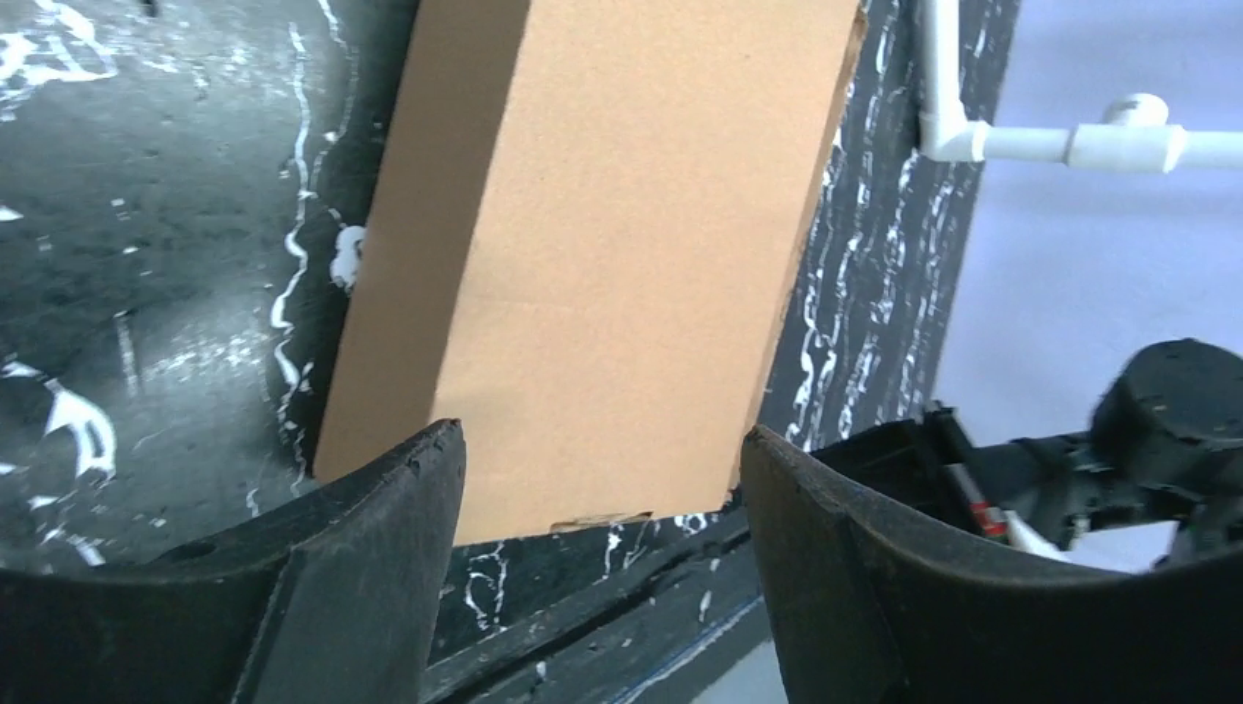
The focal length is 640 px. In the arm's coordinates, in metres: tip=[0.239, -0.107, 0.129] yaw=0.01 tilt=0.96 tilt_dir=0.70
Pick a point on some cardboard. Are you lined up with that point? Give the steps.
Cardboard: at (610, 135)
Spot straight below the gripper: (462, 378)
Gap right in the picture ≈ 0.059 m
Gap up in the picture ≈ 0.066 m
Picture right, in the arm's axes = (cos(yaw), sin(yaw)) = (cos(0.01), sin(0.01)) = (1.000, 0.010)
Picture up, in the arm's axes = (-sin(yaw), cos(yaw)) = (-0.010, 1.000)
Move = gap right · picture right + gap up · picture up = 0.059 · (1.000, 0.010) + 0.066 · (-0.010, 1.000) = (0.058, 0.067) m
New position = tip + move = (0.239, -0.107) + (0.058, 0.067) = (0.297, -0.040) m
Distance to move = √(0.058² + 0.067²) = 0.089 m
Lined up (within 0.02 m)? 0.089 ≥ 0.02, so no
